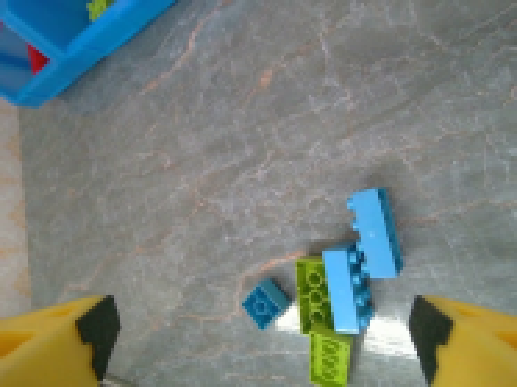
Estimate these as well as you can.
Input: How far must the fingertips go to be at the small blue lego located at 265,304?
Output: 20.2 centimetres
